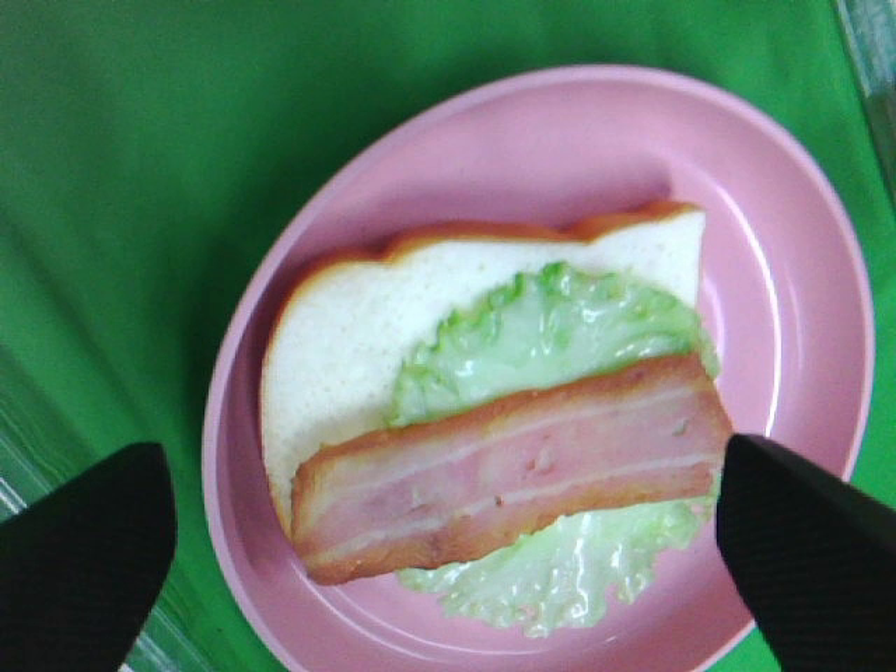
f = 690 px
> Is the plate at column 557, row 146 left or right of the robot hand?
right
> How much approach distance remains between the fingertips and the bacon at column 427, row 496?
6.2 centimeters
> Where does the bacon at column 427, row 496 sit laterally compared with the fingertips?
left by 0.4 centimeters
> To point directly at the bacon at column 427, row 496, which way does the arm need to shift in the wrist camera view, upward or downward?
down
> camera image wise should i go up or down to be aiming at the plate at column 557, row 146
up
